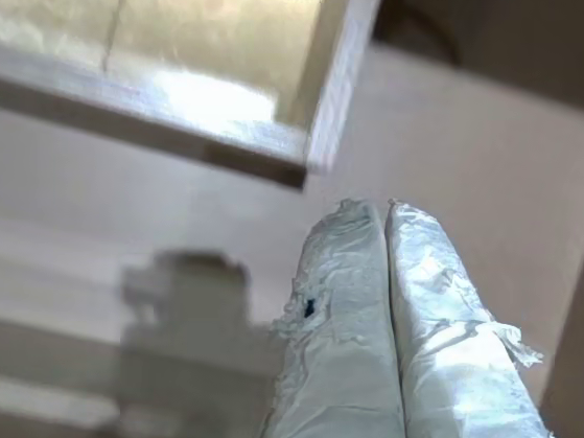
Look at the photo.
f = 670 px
Along the camera's viewing axis, the surface at column 565, row 122 is 52.0 centimetres out.
The depth at the surface at column 190, row 302 is 51.0 centimetres.
By my estimate, the surface at column 196, row 4 is 67.9 centimetres from the camera.
The distance between the lens and the surface at column 123, row 239 is 50.3 centimetres.
Straight-line distance, the surface at column 190, row 302 to the surface at column 565, row 122: 31.8 centimetres.
In this image, the depth of the surface at column 576, row 48 is roughly 51.7 centimetres.
The z-distance from the camera to the surface at column 528, row 245 is 52.3 centimetres.
